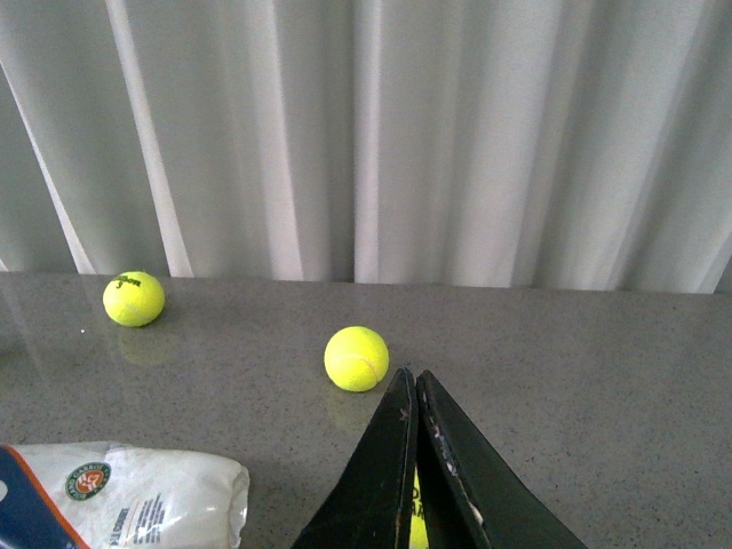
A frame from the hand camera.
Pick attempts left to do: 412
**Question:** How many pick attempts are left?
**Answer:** There are 412 pick attempts left.

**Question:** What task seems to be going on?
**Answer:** The gripper seems to be picking up or handling tennis balls on the table.

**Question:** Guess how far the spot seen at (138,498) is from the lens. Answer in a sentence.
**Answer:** From the lens, the spot seen at (138,498) is about 29.8 cm away.

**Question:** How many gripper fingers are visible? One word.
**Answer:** Two

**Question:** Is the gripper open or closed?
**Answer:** The gripper looks closed or nearly closed.

